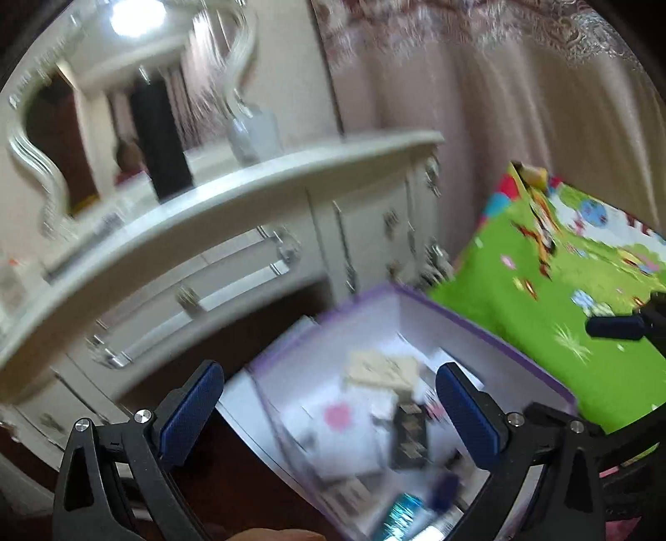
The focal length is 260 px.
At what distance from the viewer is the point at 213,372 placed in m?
0.097

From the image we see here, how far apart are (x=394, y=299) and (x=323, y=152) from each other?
23.6 cm

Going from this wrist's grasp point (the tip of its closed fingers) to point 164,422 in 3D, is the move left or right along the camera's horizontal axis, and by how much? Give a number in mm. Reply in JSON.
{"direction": "left", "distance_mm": 53}

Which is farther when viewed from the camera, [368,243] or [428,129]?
[428,129]

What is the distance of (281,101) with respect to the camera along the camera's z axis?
2.155 ft

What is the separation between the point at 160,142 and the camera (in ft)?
0.843

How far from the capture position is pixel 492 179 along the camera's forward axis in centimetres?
57.0

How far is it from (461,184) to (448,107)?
0.241 metres

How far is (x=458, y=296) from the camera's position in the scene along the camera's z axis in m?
0.304

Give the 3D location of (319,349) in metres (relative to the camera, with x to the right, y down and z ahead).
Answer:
(-0.012, 0.084, 0.342)

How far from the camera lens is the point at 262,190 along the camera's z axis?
31.9cm

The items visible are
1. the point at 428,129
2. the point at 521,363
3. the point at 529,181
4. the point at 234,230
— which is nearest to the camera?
the point at 521,363

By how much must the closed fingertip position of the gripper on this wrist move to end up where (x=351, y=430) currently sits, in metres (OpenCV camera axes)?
(0.025, 0.121, 0.117)

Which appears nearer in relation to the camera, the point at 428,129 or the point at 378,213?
the point at 378,213

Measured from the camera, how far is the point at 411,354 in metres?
0.389

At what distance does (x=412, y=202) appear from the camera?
0.518 m

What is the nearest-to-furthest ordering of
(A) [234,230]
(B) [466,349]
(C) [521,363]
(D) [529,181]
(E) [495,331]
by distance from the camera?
1. (C) [521,363]
2. (E) [495,331]
3. (B) [466,349]
4. (A) [234,230]
5. (D) [529,181]

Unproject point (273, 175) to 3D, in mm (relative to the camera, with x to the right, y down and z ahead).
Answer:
(-68, -139, 294)

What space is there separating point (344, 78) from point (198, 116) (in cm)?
259.8

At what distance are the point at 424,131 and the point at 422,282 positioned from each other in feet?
1.231

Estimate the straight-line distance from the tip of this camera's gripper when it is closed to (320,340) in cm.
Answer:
21.1

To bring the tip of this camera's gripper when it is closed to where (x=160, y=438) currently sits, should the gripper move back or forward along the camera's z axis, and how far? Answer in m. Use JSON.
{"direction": "back", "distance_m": 0.074}

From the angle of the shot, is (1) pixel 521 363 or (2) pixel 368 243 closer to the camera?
(1) pixel 521 363

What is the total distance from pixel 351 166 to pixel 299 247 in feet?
0.512

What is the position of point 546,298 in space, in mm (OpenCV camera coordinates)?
(305, 16, 262)

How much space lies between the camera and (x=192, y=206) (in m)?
0.258

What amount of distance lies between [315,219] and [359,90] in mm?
607
